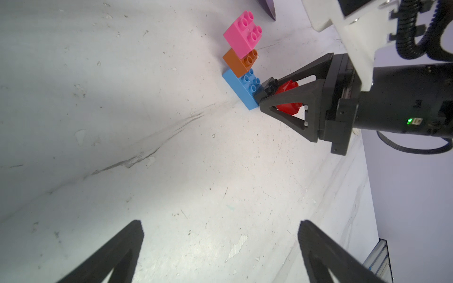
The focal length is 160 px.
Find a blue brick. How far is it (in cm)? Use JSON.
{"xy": [246, 85], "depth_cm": 21.7}
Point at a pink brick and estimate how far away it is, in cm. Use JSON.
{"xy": [243, 33], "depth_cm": 17.0}
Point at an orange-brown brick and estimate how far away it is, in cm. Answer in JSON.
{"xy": [239, 66], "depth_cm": 19.7}
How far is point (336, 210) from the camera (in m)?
0.369
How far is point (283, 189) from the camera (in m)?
0.264
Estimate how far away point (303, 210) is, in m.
0.290
